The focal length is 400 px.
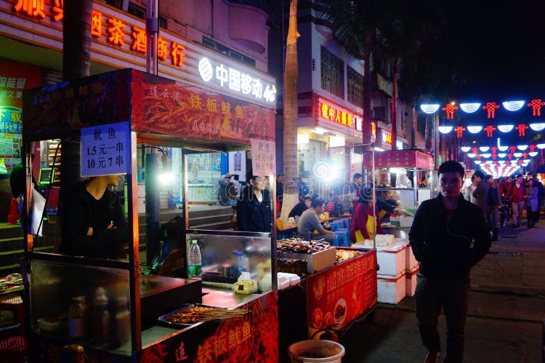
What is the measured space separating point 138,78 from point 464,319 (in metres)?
3.84

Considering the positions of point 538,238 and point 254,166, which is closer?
point 254,166

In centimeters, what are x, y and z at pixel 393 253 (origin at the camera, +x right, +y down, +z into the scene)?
(227, 135, 756)

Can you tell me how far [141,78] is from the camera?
295 cm

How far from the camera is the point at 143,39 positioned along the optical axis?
10544mm

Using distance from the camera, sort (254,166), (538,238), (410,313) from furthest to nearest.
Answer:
(538,238)
(410,313)
(254,166)

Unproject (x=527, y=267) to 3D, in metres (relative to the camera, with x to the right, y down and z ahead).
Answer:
(6.89, 2.32, 10.90)

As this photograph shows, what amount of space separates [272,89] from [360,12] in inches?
261

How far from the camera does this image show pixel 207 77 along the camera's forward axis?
1259cm

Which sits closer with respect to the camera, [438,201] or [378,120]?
[438,201]

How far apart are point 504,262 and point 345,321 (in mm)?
7857

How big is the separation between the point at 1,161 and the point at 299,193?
978cm

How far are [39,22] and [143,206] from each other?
23.3 feet

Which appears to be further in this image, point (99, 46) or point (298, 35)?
point (298, 35)

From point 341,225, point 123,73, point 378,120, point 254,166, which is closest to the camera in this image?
point 123,73

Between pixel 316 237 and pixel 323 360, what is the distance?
17.9 feet

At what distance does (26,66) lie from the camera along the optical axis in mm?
9734

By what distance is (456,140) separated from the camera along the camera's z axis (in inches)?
2764

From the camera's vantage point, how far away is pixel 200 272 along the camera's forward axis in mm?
5133

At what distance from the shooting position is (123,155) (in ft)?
9.66

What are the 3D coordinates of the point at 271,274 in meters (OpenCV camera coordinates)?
(-0.01, 1.09, 4.76)

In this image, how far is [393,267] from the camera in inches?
300

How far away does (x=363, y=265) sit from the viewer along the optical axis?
22.0 ft
